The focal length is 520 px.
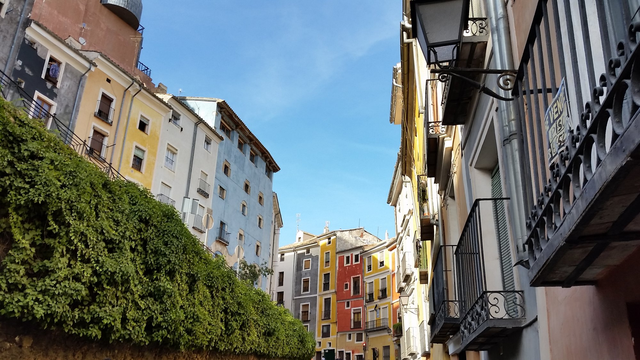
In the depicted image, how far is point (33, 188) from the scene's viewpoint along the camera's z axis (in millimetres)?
9531

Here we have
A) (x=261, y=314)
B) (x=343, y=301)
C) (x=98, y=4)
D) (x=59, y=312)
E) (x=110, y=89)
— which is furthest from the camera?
(x=343, y=301)

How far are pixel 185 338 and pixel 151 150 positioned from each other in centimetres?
1860

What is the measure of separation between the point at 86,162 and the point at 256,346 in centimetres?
1045

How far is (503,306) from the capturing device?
561cm

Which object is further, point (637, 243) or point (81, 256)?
point (81, 256)

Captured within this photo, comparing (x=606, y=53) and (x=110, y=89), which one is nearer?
(x=606, y=53)

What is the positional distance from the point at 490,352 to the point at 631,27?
552 cm

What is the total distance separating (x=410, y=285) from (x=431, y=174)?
1900 cm

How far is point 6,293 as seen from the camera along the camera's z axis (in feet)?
28.7

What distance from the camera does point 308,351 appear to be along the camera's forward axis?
27.9 metres

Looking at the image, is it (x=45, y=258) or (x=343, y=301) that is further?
(x=343, y=301)

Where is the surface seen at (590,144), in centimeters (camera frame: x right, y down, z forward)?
(115, -15, 224)

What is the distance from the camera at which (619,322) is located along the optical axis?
283 cm

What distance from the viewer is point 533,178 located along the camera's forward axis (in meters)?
4.59

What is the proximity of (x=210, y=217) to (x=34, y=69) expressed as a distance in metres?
13.0

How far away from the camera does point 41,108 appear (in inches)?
679

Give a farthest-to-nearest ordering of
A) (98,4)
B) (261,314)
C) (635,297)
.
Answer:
(98,4) > (261,314) > (635,297)

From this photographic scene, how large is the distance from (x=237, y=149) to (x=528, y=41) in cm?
3699

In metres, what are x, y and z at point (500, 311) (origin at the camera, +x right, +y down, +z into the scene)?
(1.96, 1.43, 5.69)

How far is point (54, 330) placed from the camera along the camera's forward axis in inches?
385

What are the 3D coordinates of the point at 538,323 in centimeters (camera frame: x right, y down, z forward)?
(188, 124, 452)

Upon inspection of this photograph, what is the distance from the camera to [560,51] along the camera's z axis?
109 inches
